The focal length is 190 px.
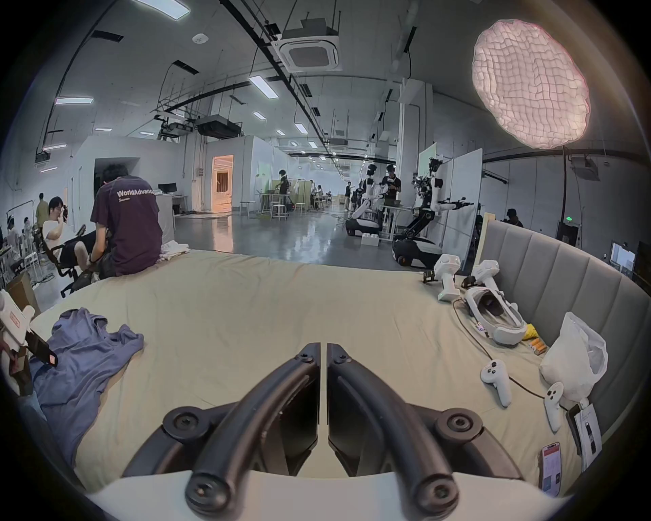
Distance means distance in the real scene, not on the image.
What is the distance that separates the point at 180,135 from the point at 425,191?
8141 mm

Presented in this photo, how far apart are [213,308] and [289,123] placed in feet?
25.201

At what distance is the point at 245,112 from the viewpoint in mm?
5231

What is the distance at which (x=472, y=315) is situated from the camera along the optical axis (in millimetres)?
546

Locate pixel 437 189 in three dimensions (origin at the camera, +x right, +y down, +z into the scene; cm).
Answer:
(140.1, -89.8, 204.3)

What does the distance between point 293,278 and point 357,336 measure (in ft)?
1.313

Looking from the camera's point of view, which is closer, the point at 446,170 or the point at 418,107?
the point at 446,170

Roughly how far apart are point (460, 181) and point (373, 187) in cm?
172.1

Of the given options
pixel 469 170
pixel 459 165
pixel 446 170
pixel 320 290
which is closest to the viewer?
pixel 320 290

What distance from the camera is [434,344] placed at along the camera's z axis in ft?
1.457

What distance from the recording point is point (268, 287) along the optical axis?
69.2cm

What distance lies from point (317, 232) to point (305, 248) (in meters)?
1.177

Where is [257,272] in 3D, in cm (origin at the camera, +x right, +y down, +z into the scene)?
(-30.0, 5.1, 81.1)

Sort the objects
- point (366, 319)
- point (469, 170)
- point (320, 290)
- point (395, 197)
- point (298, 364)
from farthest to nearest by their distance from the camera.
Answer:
point (395, 197)
point (469, 170)
point (320, 290)
point (366, 319)
point (298, 364)

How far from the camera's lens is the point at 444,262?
2.314ft

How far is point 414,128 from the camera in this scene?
14.874 feet

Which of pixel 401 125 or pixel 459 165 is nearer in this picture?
pixel 459 165

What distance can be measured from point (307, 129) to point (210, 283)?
7.575 metres

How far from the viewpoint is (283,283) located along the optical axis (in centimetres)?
73.2

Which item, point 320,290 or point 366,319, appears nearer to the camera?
point 366,319

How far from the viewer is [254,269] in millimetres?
840

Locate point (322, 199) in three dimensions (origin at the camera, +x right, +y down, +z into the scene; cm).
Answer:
(-11.6, -215.7, 656.6)

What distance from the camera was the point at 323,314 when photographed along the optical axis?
1.846 feet
